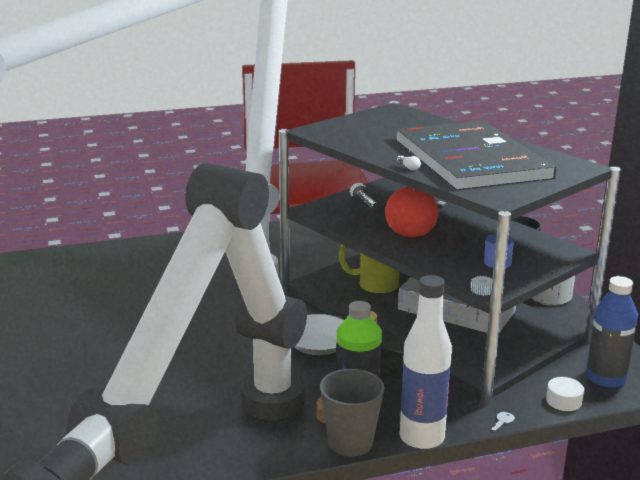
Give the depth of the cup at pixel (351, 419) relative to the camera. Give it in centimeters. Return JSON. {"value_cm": 114}
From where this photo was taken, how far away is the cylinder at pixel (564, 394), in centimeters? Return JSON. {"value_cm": 126}
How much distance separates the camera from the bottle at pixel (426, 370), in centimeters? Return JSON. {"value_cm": 114}
